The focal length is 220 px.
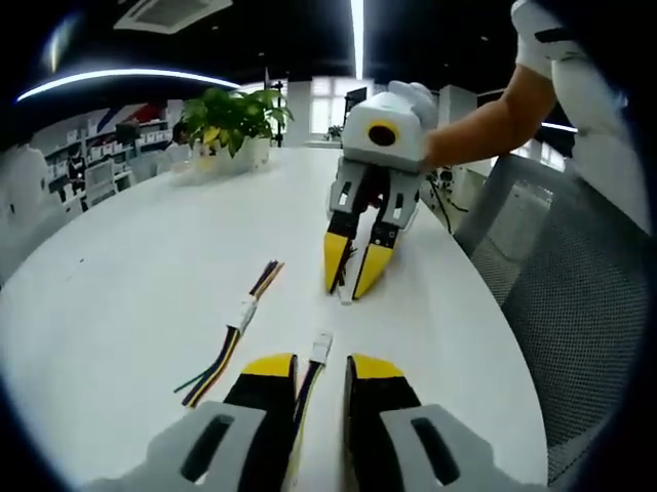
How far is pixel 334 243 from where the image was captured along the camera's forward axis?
0.182 metres

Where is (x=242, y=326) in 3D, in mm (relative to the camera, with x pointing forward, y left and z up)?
(146, 61, -52)

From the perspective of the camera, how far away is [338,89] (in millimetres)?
4213

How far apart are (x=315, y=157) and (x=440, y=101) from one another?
16.507 feet

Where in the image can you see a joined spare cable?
[239,326]

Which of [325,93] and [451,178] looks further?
[325,93]

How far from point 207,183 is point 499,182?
685 millimetres

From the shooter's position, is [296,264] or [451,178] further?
[451,178]

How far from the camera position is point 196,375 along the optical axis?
10.6 cm

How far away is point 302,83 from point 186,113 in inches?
212.22

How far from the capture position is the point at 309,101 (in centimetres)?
441.0

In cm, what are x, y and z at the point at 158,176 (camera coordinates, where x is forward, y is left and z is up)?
(80.7, 85.1, 40.2)

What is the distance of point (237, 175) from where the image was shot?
0.618m

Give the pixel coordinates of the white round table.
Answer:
(123, 286)

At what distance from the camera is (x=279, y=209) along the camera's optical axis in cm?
35.4

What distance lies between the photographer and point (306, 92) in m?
4.304

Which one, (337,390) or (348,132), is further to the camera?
(348,132)

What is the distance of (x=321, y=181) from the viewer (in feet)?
1.779

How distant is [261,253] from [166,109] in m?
6.653
